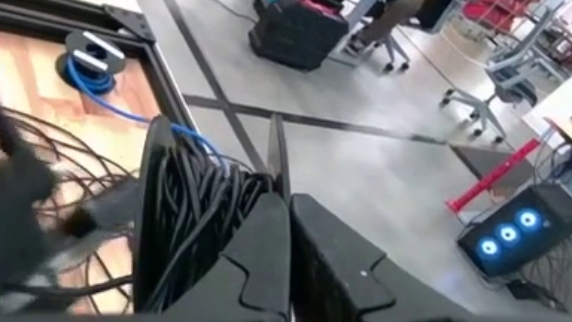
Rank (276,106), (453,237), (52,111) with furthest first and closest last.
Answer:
(453,237) > (276,106) > (52,111)

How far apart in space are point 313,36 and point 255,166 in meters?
1.17

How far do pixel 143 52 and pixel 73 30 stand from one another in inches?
3.69

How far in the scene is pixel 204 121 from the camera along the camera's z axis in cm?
203.0

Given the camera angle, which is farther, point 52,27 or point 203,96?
point 203,96

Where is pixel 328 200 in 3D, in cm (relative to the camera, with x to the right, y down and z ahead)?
(18.3, 17.3, 219.5)

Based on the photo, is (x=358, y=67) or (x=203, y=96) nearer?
(x=203, y=96)

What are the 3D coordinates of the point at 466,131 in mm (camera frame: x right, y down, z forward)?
(1471, -245, 4088)

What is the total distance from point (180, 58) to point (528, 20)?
4145 millimetres

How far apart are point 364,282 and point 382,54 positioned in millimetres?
4373

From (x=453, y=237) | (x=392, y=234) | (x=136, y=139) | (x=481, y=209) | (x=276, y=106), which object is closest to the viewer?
(x=136, y=139)

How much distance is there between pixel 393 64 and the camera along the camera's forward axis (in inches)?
163.37

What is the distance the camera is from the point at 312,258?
79 millimetres

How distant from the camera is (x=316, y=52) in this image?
2965 millimetres

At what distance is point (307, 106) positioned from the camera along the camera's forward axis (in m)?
2.71

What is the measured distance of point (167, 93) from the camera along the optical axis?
553 millimetres

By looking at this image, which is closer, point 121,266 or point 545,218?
point 121,266

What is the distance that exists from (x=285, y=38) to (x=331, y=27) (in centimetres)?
29.1

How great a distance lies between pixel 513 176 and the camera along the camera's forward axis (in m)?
3.24

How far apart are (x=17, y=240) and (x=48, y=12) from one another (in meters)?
0.47

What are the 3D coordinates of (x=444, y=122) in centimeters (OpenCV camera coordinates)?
(124.3, -30.7, 392.5)

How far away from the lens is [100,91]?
50.0 centimetres

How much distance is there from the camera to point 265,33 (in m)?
2.73
